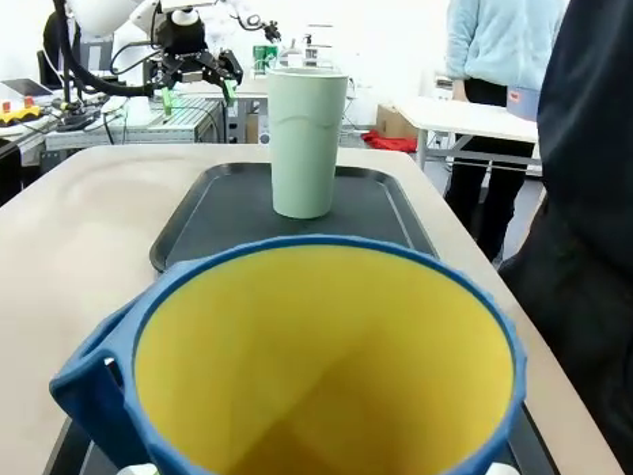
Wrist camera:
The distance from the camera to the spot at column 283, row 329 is 0.125m.
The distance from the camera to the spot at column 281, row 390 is 0.131m.
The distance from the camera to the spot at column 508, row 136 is 1.206m.
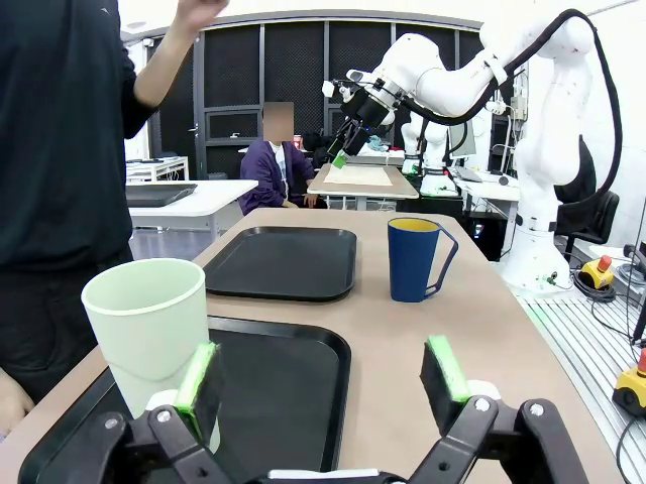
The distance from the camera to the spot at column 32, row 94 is 0.316m.
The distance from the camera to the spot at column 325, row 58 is 4.244m.
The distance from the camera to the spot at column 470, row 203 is 2.010m.
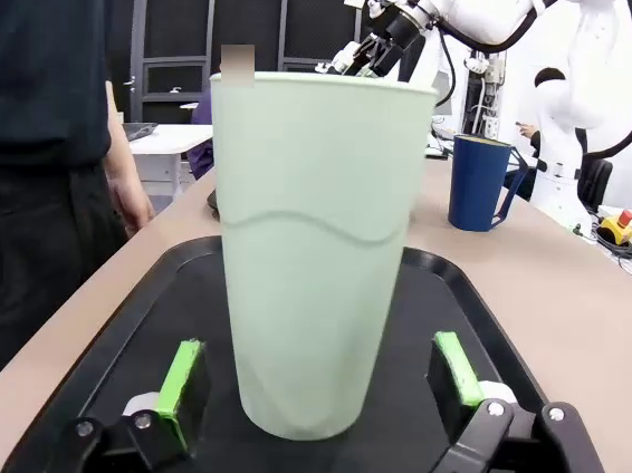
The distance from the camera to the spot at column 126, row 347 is 0.231m.
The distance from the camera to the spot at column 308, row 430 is 0.176m.
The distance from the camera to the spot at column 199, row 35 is 4.149m.
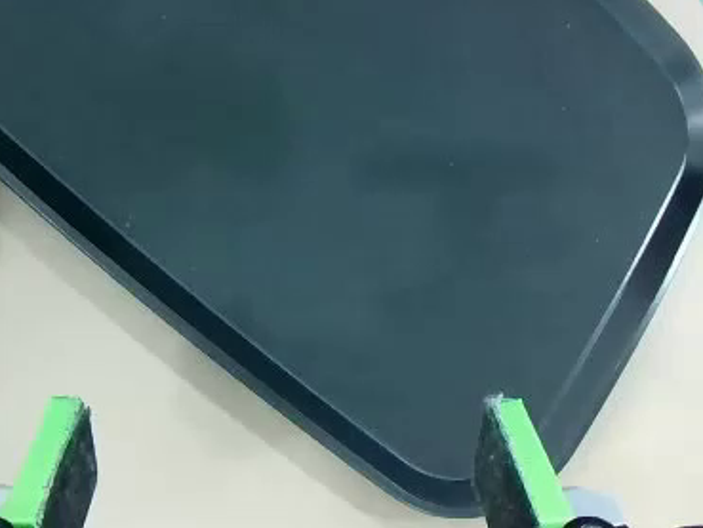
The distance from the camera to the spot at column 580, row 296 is 0.299m.
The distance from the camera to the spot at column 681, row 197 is 0.320m.
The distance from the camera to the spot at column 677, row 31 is 0.340m.
